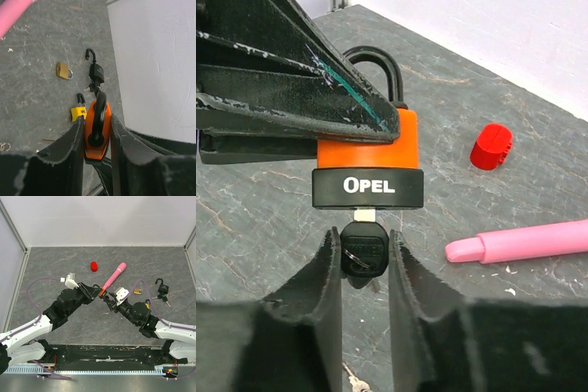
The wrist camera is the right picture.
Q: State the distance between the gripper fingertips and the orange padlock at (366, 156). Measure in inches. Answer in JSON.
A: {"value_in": 1.4}
